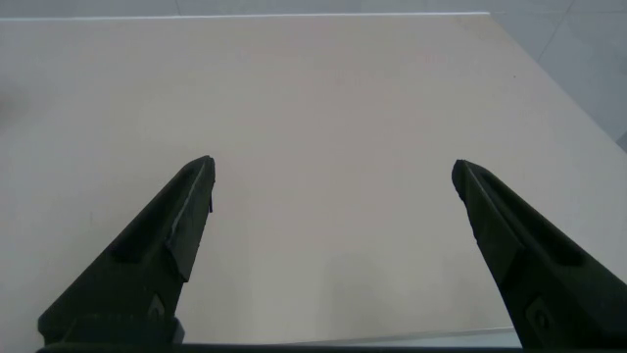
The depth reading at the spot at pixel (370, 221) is 33 centimetres.
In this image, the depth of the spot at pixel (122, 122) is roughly 42 centimetres.
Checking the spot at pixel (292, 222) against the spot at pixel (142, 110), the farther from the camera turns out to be the spot at pixel (142, 110).
